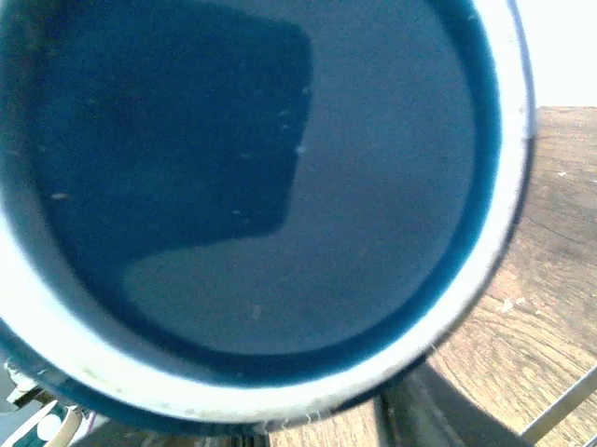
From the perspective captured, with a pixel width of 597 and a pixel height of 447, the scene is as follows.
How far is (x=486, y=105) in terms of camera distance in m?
0.05

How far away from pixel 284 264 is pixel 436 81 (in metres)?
0.04

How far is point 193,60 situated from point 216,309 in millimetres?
35

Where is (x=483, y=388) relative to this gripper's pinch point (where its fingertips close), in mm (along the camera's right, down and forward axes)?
(178, 125, 252)

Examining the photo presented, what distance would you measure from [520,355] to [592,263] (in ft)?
0.43

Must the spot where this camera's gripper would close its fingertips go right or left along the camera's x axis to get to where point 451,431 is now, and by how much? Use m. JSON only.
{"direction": "right", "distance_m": 0.021}

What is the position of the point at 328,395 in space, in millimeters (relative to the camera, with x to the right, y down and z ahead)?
(5, 24, 51)

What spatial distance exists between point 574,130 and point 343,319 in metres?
0.71

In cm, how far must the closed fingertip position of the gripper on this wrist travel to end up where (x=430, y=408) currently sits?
4.2

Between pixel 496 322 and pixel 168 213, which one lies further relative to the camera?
pixel 496 322

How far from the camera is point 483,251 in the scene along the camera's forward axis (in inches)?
2.14

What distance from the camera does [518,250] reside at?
1.496 ft

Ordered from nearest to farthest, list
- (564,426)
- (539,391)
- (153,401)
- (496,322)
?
1. (153,401)
2. (564,426)
3. (539,391)
4. (496,322)

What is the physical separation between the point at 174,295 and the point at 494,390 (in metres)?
0.38

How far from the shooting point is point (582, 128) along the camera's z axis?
0.58 metres

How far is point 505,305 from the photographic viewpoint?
40.5 cm

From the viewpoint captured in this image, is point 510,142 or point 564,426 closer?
point 510,142

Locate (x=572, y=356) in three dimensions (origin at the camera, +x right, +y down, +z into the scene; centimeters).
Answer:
(24.7, 11.9, 32.2)

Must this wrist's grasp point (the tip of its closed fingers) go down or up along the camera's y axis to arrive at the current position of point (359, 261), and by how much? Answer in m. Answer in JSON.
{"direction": "up", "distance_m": 0.029}

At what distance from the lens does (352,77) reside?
0.172ft

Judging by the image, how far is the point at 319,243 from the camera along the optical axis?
5.4cm

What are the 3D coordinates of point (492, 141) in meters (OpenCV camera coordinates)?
(0.029, -0.012, 0.053)

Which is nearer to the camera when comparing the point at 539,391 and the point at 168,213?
the point at 168,213

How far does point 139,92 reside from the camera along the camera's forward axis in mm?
49

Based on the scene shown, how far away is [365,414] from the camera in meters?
0.40

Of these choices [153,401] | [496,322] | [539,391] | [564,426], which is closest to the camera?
[153,401]

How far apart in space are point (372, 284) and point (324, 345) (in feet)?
0.04
